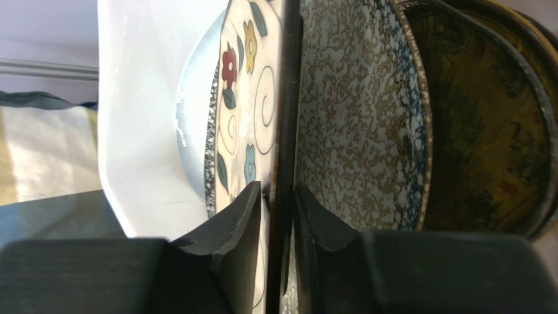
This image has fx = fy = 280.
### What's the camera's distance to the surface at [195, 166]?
about 16.3 inches

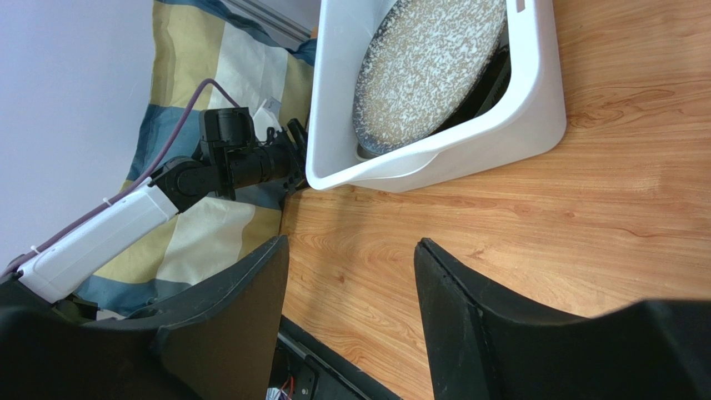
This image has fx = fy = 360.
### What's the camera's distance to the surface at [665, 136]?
about 12.2 inches

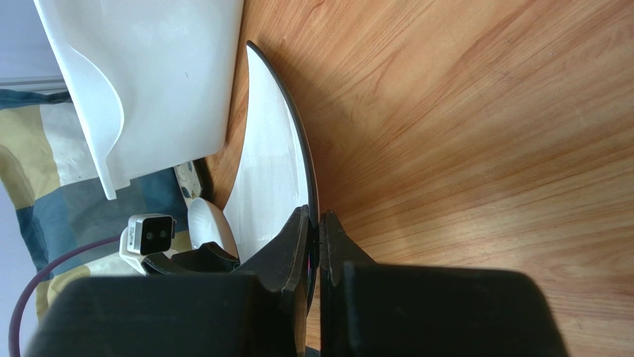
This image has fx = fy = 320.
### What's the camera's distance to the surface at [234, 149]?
about 16.0 inches

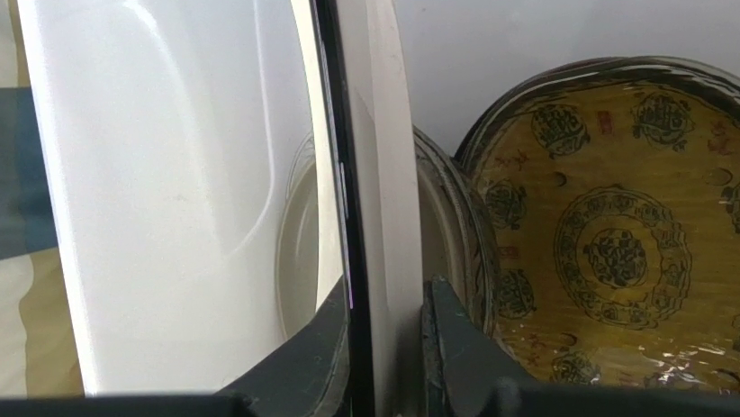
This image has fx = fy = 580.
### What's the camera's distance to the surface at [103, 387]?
about 11.1 inches

